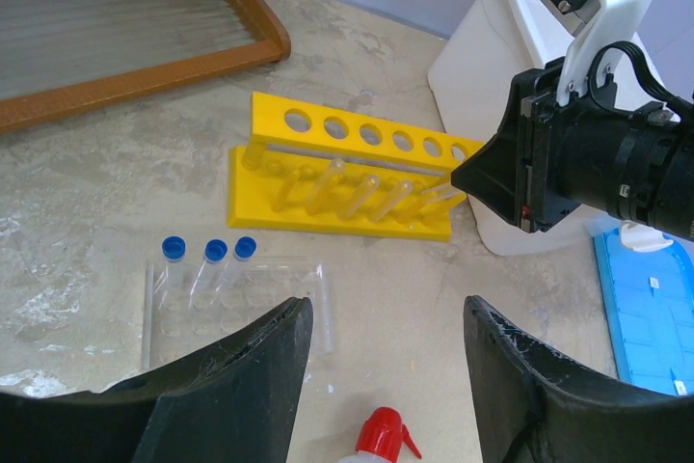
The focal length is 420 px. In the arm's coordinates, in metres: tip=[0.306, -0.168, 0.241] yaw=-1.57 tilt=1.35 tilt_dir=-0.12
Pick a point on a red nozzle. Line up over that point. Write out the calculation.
Red nozzle: pixel (383, 434)
Going straight down, the gripper lands at: (256, 382)
Gap right in the picture ≈ 0.093 m
Gap up in the picture ≈ -0.036 m
Picture right, in the arm's axes = (cos(yaw), sin(yaw)) = (cos(-1.57), sin(-1.57)) = (0.001, -1.000)
Picture up, in the arm's axes = (-sin(yaw), cos(yaw)) = (1.000, 0.001)
Move = gap right * picture right + gap up * picture up = 0.093 * (0.001, -1.000) + (-0.036) * (1.000, 0.001) = (-0.036, -0.093) m
Goal = tip + move = (0.306, -0.168) + (-0.036, -0.093) = (0.270, -0.261) m
Distance to move = sqrt((-0.036)^2 + (-0.093)^2) = 0.100 m
Already lined up (within 0.02 m)? 0.100 >= 0.02, so no
